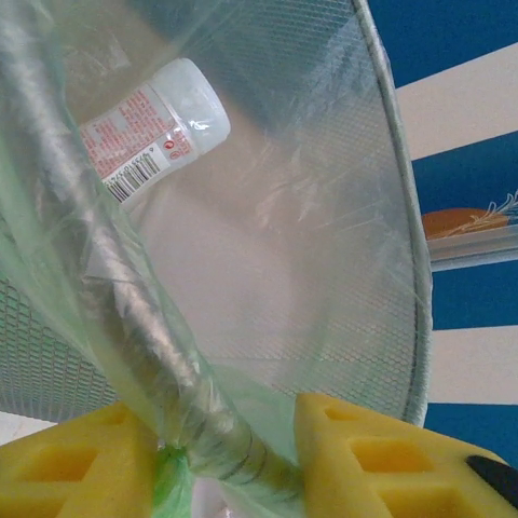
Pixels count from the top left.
Which of these two is farther away from the gripper's fingertips: the bin near column 90, row 248 or the barcode-labelled bottle near column 159, row 130?
the barcode-labelled bottle
Hey, how would you shift the bin near column 90, row 248 so it ends up where the thin green liner near column 326, row 216 is? Use the camera's left/right, up/down and forward/back. Report lengths in cm. Roughly is fine.
9 centimetres to the right / 3 centimetres up / 21 centimetres forward
